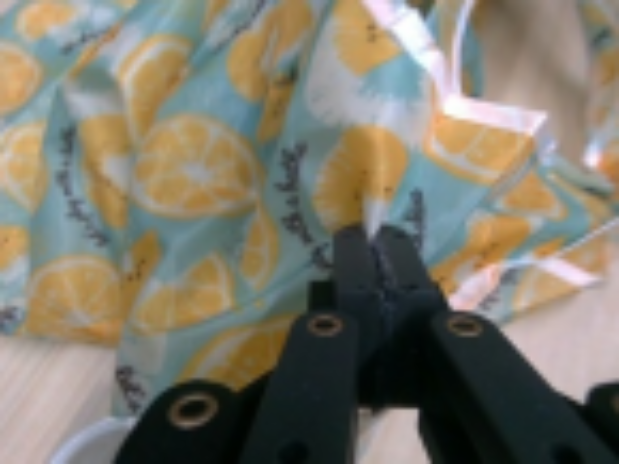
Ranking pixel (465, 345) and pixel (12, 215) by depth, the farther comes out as pixel (12, 215).
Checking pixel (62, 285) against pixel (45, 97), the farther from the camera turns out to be pixel (45, 97).
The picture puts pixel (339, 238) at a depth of 0.103 meters.
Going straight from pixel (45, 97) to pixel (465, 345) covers 0.243 meters.
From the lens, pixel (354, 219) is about 0.116 meters away.
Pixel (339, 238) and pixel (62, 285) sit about 0.140 meters from each other.
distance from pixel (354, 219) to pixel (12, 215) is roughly 0.176 meters
